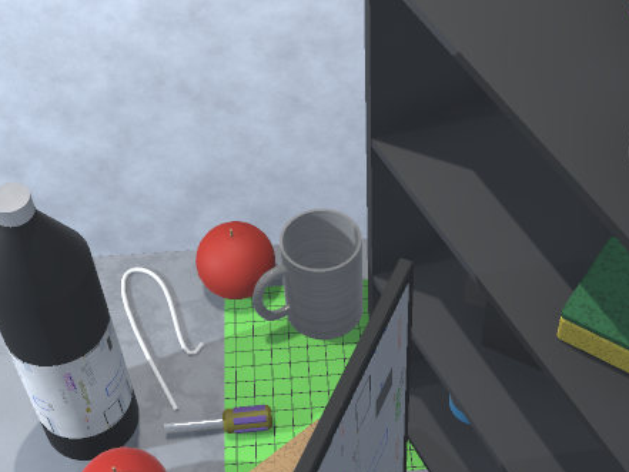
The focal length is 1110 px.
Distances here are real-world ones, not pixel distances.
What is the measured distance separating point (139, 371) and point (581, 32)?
615mm

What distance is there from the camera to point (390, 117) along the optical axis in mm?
810

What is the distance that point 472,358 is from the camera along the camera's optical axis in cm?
88.0

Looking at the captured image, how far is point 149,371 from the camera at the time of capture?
43.00 inches

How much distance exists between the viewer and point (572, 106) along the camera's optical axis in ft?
1.955

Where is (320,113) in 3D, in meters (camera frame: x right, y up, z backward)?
(0.008, 0.169, -1.529)

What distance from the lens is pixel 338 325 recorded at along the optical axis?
3.586 feet

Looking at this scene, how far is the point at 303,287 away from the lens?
104.9cm

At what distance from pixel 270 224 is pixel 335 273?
0.679 metres

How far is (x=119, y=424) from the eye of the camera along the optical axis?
101.5 cm

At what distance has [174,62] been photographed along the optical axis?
1.449 meters

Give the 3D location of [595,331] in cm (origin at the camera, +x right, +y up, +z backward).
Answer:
(17.0, -5.8, -66.4)
